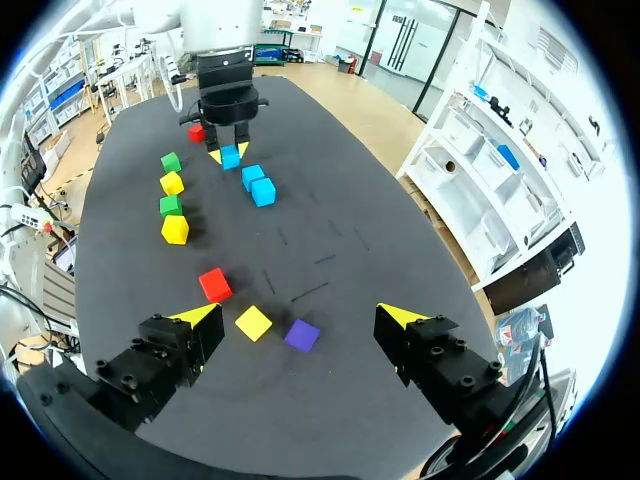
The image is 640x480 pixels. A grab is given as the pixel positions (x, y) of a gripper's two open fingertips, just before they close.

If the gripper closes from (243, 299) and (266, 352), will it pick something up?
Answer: Yes

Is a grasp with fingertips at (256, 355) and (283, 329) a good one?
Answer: No

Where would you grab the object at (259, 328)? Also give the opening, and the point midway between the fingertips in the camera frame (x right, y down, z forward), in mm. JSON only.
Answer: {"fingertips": [[239, 310], [270, 340]], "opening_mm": 53, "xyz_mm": [-63, 110, 231]}

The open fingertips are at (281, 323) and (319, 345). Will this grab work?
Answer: Yes

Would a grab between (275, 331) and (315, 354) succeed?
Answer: Yes

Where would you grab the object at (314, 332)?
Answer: [[281, 325], [317, 347]]

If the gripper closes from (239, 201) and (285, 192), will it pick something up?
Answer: Yes

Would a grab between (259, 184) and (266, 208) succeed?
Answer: No

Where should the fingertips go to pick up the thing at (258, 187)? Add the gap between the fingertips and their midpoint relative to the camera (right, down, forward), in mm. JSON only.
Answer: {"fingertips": [[246, 200], [278, 192]], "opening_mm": 54, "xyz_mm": [-72, -60, 333]}

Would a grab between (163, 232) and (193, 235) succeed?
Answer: Yes

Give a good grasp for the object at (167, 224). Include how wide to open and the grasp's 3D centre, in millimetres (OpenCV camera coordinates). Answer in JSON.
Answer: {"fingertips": [[157, 237], [200, 231]], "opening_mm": 73, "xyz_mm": [-190, 1, 270]}

